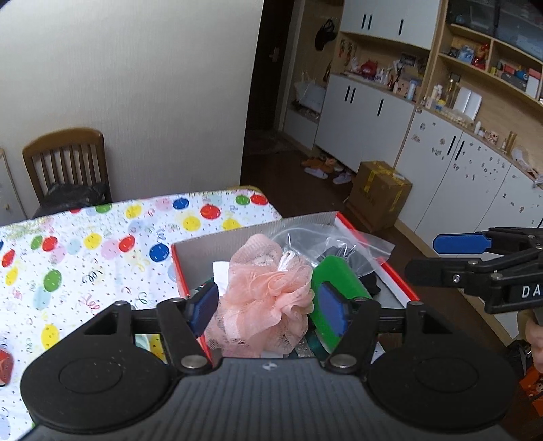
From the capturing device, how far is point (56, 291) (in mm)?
314

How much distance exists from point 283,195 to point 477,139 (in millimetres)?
1518

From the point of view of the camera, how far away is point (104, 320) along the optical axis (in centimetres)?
7.6

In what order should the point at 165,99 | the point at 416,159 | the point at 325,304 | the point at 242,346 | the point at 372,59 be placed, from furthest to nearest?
the point at 372,59, the point at 416,159, the point at 165,99, the point at 242,346, the point at 325,304

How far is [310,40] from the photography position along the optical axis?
2.334 meters

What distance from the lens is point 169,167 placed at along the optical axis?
1.203m

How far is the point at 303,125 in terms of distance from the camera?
104.57 inches

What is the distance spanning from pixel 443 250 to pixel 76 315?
49.4 cm

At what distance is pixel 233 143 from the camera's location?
130.0 cm

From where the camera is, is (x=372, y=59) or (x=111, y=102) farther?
(x=372, y=59)

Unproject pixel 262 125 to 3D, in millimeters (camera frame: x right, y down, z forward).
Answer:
(-82, -1252, 2997)

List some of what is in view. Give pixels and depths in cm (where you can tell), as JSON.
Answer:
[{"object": "green sponge", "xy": [336, 275], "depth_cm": 27.7}, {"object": "wooden chair", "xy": [64, 163], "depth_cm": 86.9}, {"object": "balloon-print cloth", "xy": [102, 258], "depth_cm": 39.3}, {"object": "cardboard carton", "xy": [380, 193], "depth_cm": 165.5}, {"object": "red box", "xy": [238, 237]}, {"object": "pink mesh bath pouf", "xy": [268, 292]}]

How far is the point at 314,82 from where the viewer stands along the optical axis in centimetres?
252.0

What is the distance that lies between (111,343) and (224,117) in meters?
1.273

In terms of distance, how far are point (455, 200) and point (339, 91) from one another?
1.424m

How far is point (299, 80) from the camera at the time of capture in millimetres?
2615

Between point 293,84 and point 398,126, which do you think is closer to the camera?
point 398,126

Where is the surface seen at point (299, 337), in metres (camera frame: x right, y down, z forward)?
(0.035, 0.125, 0.266)
